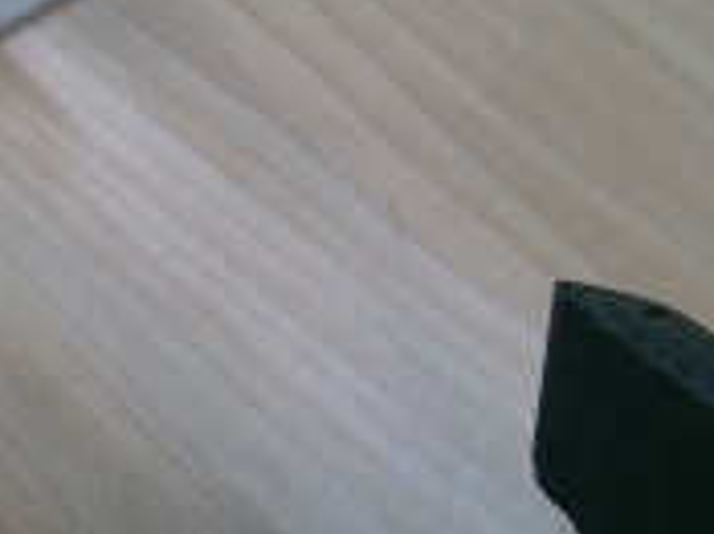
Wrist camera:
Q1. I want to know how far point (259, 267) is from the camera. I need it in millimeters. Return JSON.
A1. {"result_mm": 155}

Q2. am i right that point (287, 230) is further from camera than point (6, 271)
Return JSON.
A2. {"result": true}

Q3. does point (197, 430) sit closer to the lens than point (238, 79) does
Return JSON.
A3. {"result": true}

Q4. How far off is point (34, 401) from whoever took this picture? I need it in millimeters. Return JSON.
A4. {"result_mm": 131}

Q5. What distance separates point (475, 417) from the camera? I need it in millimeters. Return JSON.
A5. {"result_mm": 156}

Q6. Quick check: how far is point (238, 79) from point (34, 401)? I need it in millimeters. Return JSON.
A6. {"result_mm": 75}

